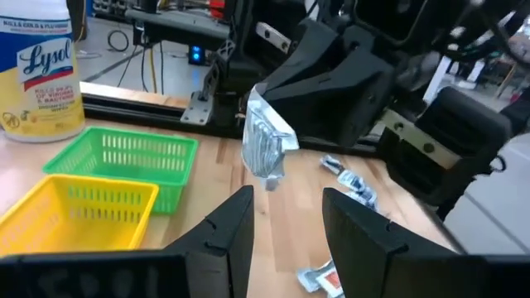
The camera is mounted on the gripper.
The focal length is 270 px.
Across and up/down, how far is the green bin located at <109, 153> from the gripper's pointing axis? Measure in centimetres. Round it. Left by 24 cm and down by 8 cm
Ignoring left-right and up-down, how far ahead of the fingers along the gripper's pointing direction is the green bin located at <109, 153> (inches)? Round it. 11 in
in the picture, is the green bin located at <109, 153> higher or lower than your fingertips Higher
